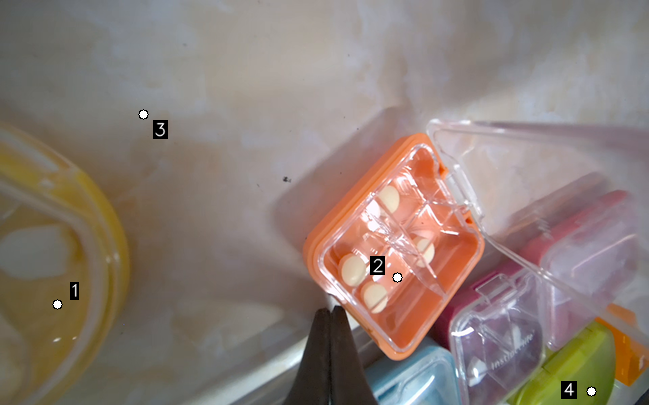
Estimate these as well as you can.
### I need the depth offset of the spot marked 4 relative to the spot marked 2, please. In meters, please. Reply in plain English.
0.053 m farther.

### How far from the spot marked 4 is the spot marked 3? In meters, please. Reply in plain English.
It comes to 0.297 m.

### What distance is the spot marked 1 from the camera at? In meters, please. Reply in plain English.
Looks like 0.060 m.

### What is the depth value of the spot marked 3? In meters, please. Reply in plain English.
Roughly 0.069 m.

